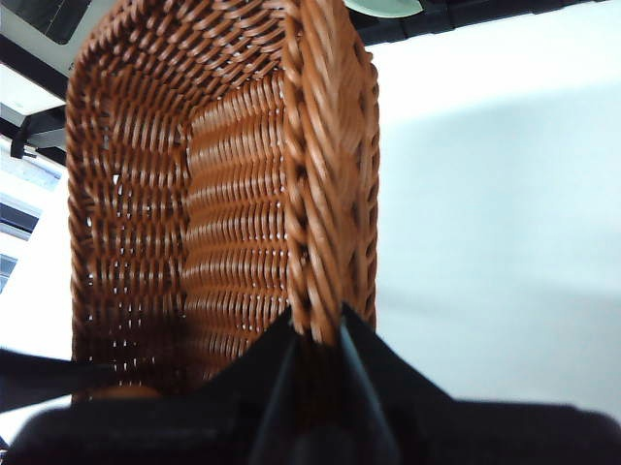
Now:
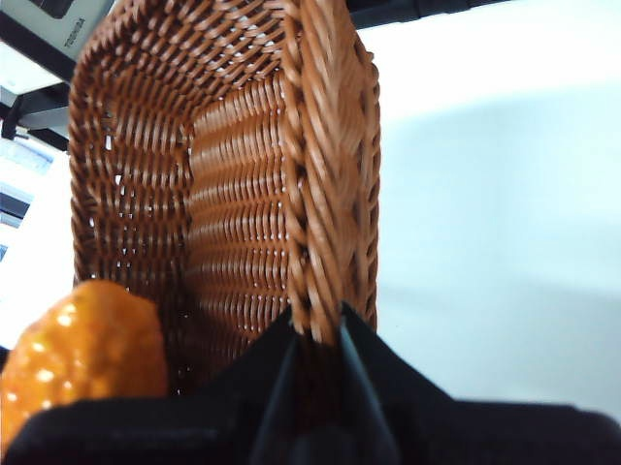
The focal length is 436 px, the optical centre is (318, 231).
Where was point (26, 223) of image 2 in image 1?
[35, 236]
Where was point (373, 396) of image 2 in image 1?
on the gripper
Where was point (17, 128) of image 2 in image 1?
[26, 147]
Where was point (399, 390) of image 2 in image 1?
on the gripper
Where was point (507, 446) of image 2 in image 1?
on the gripper
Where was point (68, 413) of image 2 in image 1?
on the gripper
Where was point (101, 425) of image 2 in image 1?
on the gripper
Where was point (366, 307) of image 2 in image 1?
on the gripper
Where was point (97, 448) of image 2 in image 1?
on the gripper
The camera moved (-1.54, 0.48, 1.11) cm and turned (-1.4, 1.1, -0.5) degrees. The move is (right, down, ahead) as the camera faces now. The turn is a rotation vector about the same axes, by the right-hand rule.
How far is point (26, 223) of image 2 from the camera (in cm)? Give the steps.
In image 1: (35, 236)
Lens distortion: small
Without the rotation = (35, 236) rotated by (1.4, -1.1, 0.5) degrees = (23, 223)
Shift in x = 23 - 26 = -3 px, too small to triangulate
Depth ≈ 86.5 cm
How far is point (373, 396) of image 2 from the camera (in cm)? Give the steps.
In image 1: it moves with the camera, so can't triangulate
Depth ≈ 8.2 cm
